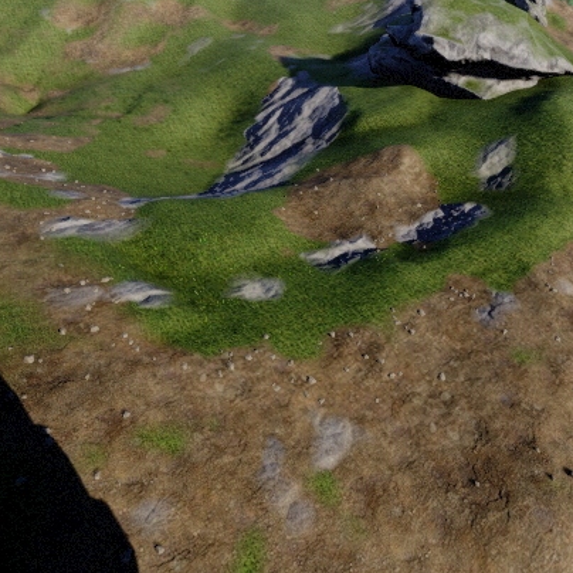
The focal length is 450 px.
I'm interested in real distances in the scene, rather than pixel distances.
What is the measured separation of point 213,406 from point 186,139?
99.9ft

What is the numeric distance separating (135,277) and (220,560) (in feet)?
39.8

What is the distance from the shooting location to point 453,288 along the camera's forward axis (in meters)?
21.3

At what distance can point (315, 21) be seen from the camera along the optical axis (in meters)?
54.4

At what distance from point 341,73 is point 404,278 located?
1104 inches

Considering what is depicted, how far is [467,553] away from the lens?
1463 centimetres

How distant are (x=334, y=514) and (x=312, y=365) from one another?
5.32 meters

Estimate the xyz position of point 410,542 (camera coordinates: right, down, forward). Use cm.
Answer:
(370, 749, 1466)

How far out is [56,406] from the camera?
48.9ft

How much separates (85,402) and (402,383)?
36.9ft

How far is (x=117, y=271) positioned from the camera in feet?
68.4

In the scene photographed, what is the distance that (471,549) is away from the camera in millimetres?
14670

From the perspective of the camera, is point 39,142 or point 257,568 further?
point 39,142

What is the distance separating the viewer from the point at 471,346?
62.9 feet

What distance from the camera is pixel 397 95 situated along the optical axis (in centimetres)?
3518

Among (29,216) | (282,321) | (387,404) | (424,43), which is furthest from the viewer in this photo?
(424,43)

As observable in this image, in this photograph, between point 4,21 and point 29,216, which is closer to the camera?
point 29,216

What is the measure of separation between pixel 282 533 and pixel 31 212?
64.7 feet

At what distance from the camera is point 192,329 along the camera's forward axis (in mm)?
19033

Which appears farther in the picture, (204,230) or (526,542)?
(204,230)

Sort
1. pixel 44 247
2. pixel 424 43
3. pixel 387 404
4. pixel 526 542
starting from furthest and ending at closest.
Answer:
1. pixel 424 43
2. pixel 44 247
3. pixel 387 404
4. pixel 526 542

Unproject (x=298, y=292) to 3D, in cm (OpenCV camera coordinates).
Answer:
(56, 18, 2156)

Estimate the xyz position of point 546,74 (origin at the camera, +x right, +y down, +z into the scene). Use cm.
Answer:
(2043, -1669, 3358)
